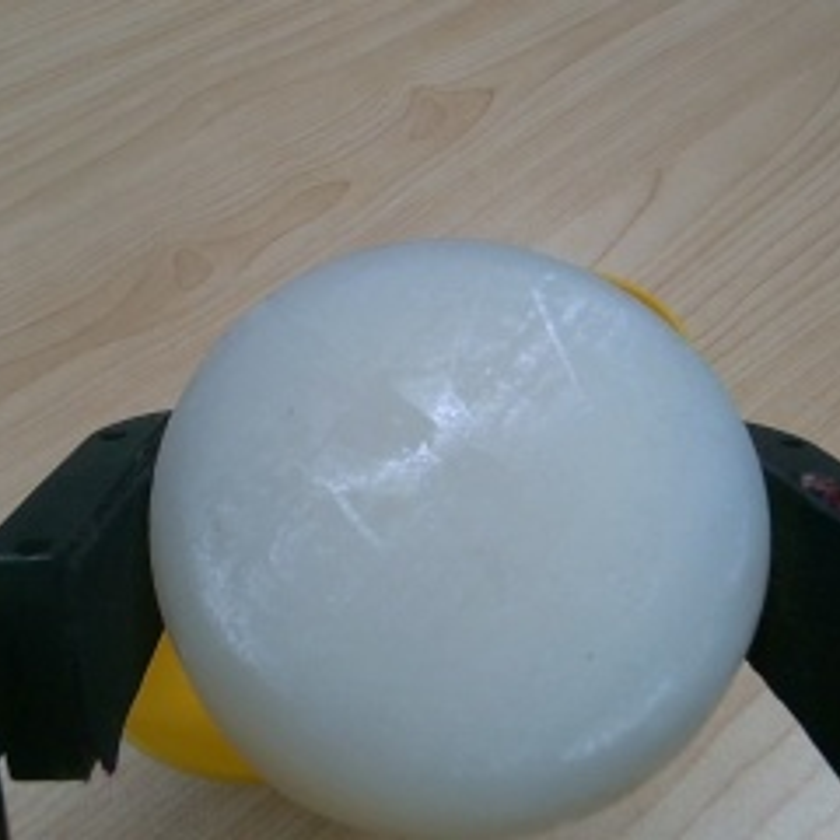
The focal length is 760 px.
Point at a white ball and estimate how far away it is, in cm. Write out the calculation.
Position in the image: (460, 498)
Edges: (152, 539), (764, 539)
Size in pixels = 764 - 152 = 612 px
Actual size ≈ 6.1 cm
Depth = focal length × actual size / size in pixels = 760 × 6.1 / 612 = 7.6 cm
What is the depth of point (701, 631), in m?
0.070
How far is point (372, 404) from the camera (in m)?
0.075
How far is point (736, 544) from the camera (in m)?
0.074
